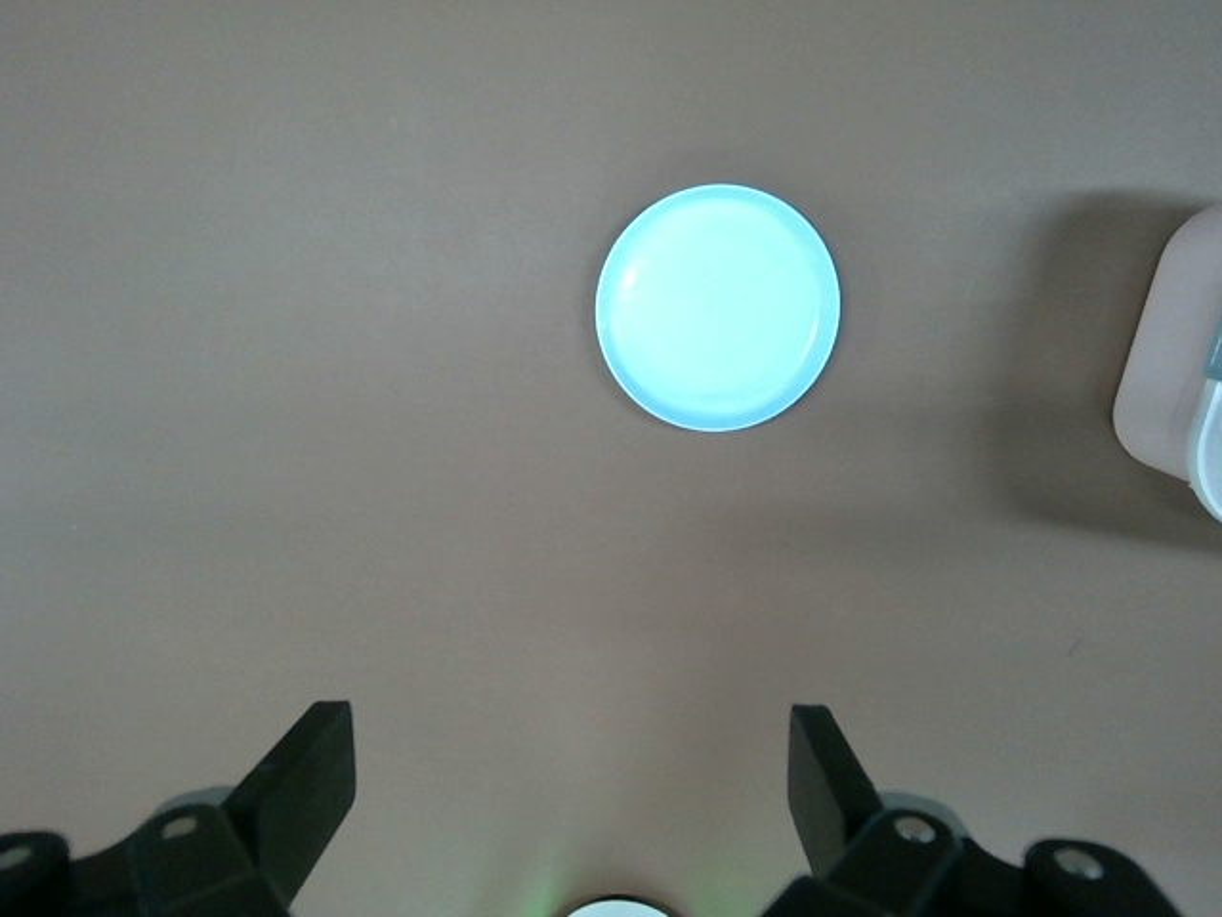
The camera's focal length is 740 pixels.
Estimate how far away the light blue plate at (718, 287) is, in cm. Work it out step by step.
True span ~ 18.5 cm
Edge pixels: (717, 186), (717, 430)
Span in the image = 430 - 186 = 244 px
Distance = focal length * true span / span in the image = 740 * 18.5 / 244 = 56.1 cm
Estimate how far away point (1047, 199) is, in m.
0.549
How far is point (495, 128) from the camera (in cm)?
57.1
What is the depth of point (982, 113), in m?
0.541
